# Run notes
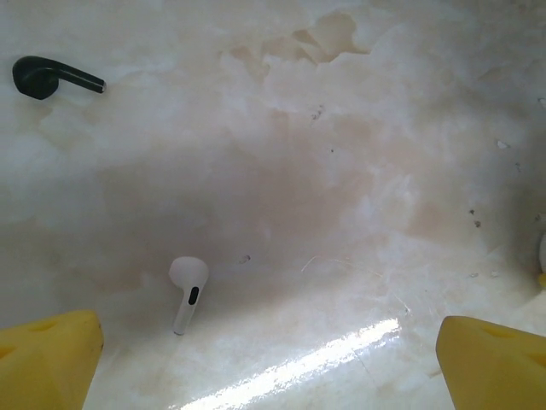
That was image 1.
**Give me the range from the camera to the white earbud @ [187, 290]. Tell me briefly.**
About 15.0cm from the camera.

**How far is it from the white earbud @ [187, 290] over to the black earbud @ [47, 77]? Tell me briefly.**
Somewhere around 10.6cm.

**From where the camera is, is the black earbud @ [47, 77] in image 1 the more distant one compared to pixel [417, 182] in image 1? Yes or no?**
no

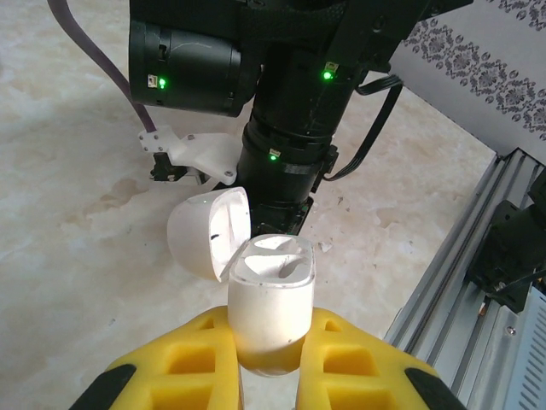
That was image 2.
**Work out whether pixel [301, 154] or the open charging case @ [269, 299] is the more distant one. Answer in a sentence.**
That's pixel [301, 154].

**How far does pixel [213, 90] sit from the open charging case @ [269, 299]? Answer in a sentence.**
It's about 13.1cm.

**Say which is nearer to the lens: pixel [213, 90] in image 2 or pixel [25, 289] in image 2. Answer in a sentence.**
I'd say pixel [213, 90] in image 2.

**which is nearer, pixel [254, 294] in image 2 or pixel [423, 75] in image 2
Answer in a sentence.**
I'd say pixel [254, 294] in image 2.

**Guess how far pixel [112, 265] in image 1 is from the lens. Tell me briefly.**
Close to 14.2cm.

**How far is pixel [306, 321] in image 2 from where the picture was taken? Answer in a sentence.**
It's about 7.6cm away.

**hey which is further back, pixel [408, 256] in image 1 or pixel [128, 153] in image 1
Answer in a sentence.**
Pixel [408, 256] in image 1 is further.

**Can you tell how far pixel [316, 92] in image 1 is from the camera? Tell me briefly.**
About 17.7cm from the camera.

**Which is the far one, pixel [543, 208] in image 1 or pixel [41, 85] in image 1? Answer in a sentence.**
Pixel [543, 208] in image 1 is the more distant one.

